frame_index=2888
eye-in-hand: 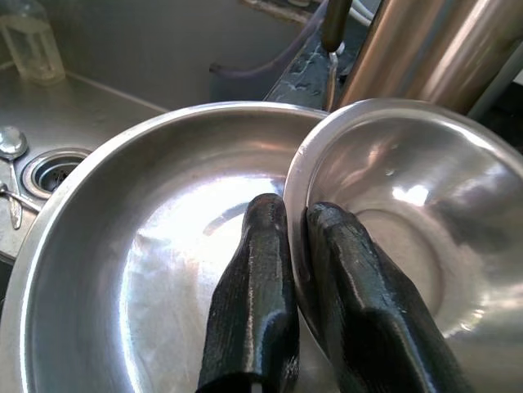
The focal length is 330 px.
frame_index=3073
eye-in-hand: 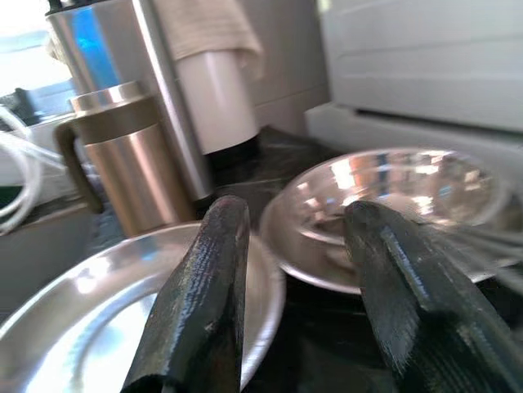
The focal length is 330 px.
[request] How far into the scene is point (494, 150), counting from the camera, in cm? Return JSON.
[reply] {"estimate_cm": 31.2}
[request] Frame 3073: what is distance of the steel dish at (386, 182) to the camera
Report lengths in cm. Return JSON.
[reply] {"estimate_cm": 28.1}
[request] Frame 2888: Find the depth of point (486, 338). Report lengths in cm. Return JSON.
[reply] {"estimate_cm": 12.4}
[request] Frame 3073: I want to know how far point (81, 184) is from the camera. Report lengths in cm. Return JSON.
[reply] {"estimate_cm": 35.8}
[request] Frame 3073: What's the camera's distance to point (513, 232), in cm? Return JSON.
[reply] {"estimate_cm": 18.3}
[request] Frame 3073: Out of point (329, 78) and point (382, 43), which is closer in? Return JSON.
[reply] {"estimate": "point (382, 43)"}
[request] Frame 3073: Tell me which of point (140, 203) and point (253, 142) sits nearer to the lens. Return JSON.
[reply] {"estimate": "point (140, 203)"}
